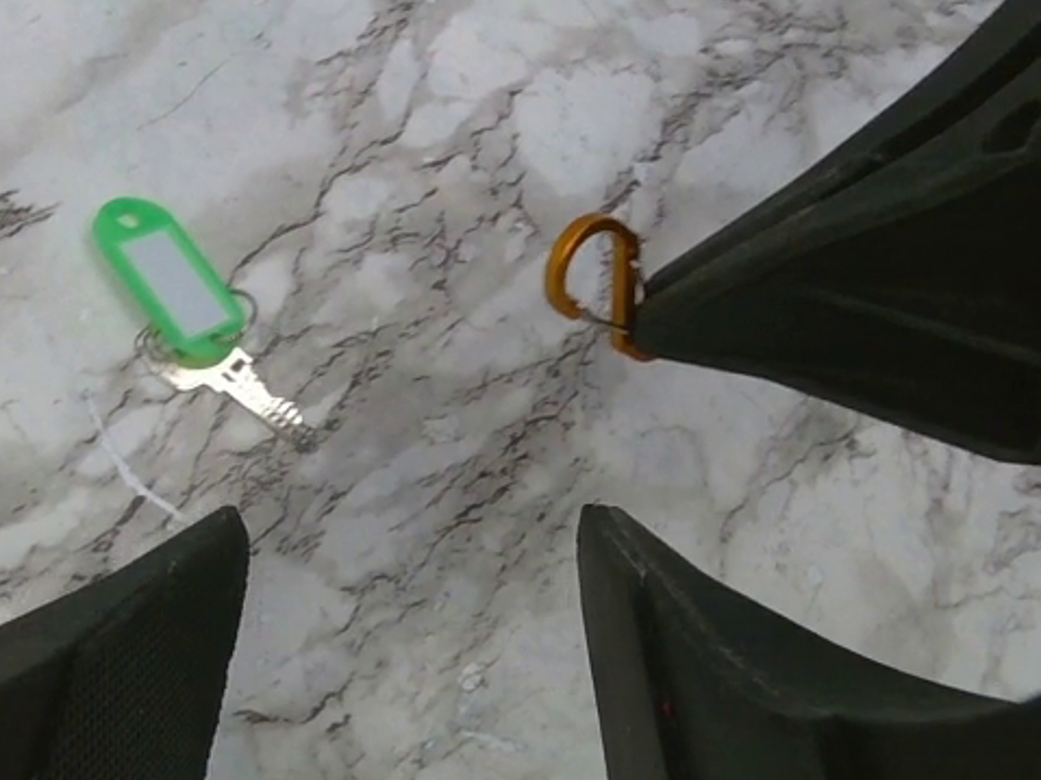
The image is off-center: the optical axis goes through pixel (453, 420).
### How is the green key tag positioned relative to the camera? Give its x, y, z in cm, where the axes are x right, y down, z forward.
(-6.8, -3.2, 21.4)

